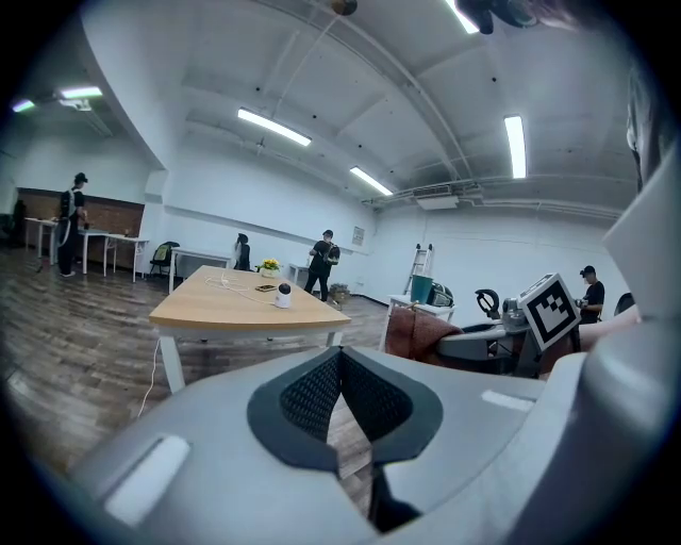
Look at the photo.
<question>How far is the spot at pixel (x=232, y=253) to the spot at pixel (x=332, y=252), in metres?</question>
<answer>2.155</answer>
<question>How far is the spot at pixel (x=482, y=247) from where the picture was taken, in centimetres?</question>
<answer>279.4</answer>
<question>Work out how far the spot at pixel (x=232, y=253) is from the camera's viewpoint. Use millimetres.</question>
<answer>3074</answer>
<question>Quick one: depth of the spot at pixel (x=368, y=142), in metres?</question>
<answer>2.612</answer>
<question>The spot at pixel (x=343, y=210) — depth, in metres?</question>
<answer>4.437</answer>
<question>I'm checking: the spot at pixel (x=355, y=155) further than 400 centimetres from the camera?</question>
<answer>No.</answer>
